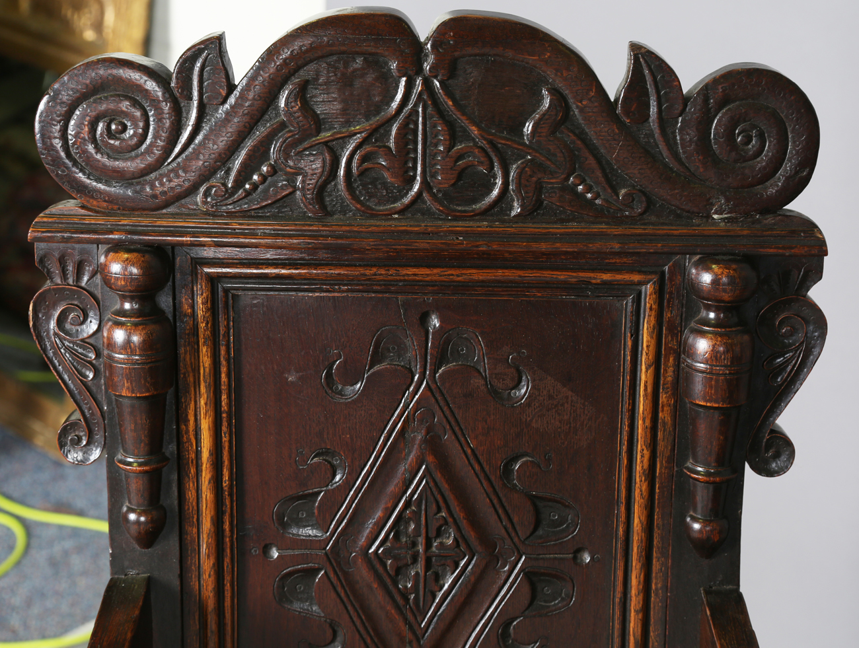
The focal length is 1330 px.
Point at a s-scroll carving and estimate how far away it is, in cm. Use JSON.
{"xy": [71, 346], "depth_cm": 104.3}
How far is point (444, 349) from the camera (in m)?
1.06
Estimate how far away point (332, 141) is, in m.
1.00
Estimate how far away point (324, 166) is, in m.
1.00
